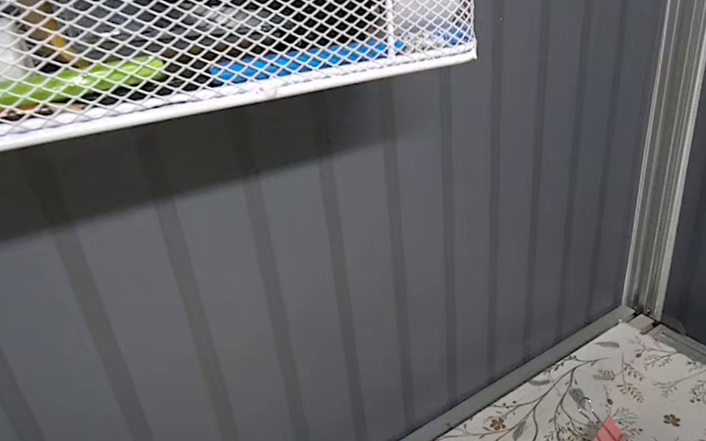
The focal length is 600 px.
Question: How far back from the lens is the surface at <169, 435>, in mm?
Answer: Roughly 457 mm.

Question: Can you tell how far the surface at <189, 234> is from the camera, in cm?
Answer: About 42.5 cm.

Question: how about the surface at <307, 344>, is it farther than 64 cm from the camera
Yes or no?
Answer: no

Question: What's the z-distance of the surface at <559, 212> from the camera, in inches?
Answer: Roughly 24.6 in from the viewpoint.

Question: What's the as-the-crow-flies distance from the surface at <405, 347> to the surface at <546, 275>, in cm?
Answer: That's roughly 19.6 cm.

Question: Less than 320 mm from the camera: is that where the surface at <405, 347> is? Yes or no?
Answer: no

